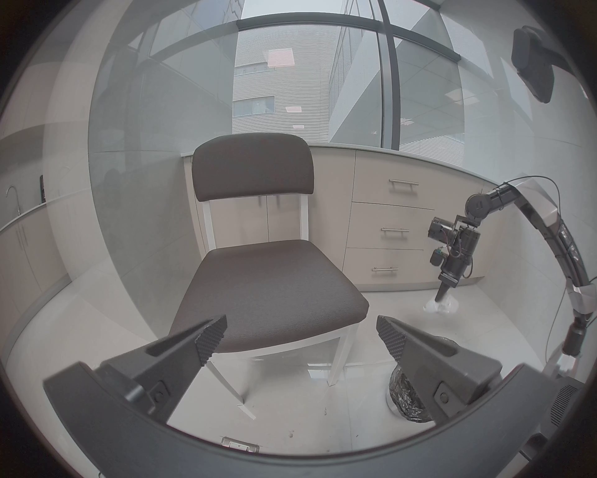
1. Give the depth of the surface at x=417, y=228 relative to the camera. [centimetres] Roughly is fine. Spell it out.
Seventy centimetres.
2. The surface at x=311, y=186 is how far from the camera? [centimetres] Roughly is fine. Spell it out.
Fifty-three centimetres.
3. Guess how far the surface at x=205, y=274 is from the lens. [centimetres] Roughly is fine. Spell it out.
Thirty-six centimetres.
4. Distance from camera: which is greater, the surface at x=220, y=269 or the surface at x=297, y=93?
The surface at x=297, y=93.
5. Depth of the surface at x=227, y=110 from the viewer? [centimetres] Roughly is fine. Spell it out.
Ninety-two centimetres.
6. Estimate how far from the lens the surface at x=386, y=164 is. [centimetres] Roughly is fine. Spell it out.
Sixty centimetres.
